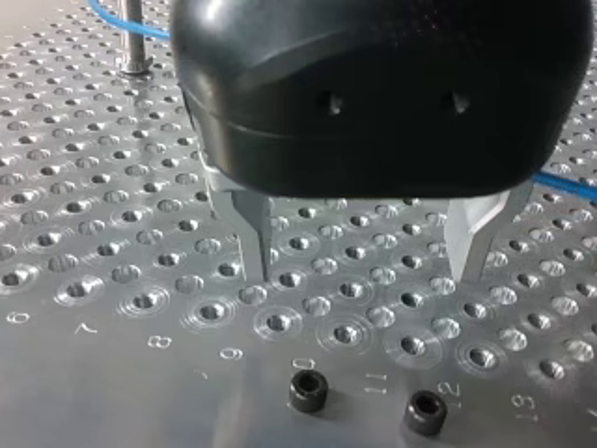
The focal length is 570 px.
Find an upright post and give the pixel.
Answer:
[133,36]

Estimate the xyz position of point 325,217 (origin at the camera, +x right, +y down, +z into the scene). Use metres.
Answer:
(0.010, -0.002, 0.215)

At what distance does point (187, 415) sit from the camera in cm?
13.9

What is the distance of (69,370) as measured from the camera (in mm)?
147

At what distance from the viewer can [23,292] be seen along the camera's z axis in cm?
16.9

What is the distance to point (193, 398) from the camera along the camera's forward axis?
143 mm

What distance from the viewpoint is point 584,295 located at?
18.9cm

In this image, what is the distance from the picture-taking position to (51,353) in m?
0.152

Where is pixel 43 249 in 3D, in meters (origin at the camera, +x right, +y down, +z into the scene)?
(-0.082, 0.008, 0.186)

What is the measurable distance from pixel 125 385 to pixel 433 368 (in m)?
0.083

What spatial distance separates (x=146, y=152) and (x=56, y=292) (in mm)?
89

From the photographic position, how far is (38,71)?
30.3 centimetres

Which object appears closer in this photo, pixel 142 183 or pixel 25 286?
pixel 25 286

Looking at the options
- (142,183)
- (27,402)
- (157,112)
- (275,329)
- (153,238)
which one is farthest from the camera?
(157,112)

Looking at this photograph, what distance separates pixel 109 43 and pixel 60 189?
0.160 m

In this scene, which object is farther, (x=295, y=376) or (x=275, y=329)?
(x=275, y=329)

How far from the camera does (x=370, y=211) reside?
0.721 feet

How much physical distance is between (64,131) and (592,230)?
0.225 m
